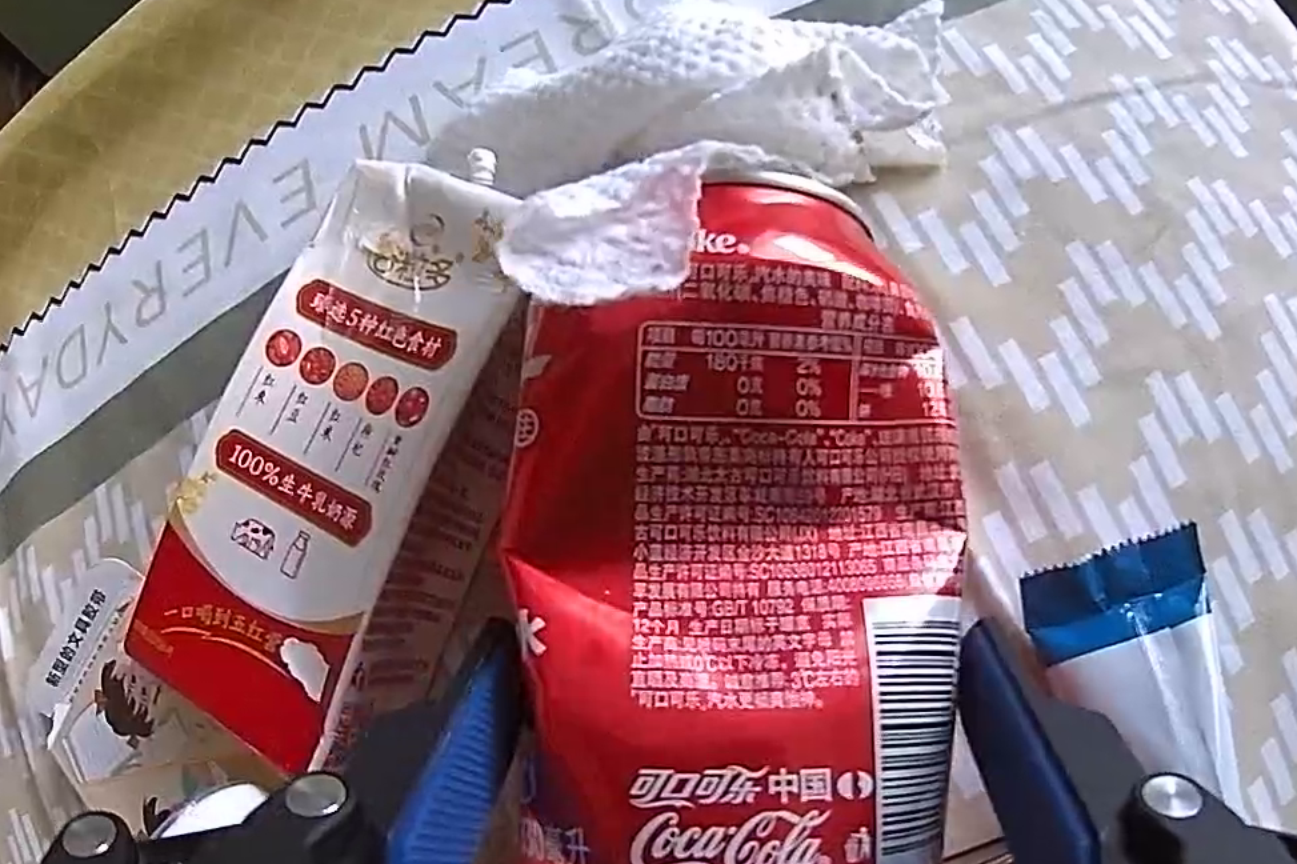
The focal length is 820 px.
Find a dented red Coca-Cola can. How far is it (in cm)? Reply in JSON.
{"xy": [731, 543], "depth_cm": 10.2}
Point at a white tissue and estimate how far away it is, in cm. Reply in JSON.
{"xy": [604, 146], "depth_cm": 15.4}
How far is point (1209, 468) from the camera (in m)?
0.158
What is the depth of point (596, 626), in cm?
9.7
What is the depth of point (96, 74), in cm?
18.6
